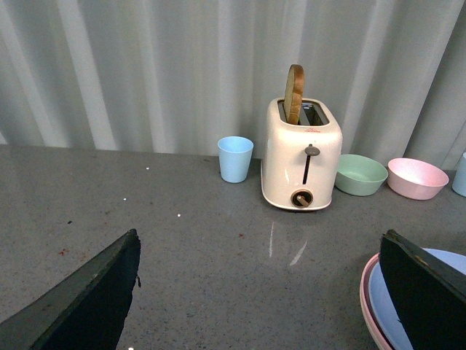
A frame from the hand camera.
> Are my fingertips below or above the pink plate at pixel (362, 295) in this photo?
above
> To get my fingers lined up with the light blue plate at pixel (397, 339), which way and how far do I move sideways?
184mm to the right
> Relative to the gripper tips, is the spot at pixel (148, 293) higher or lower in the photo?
lower
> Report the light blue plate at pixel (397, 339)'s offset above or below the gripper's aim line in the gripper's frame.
261mm down
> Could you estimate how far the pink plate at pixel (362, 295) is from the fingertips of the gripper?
313mm
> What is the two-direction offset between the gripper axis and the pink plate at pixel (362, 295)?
149mm to the right and 227mm down
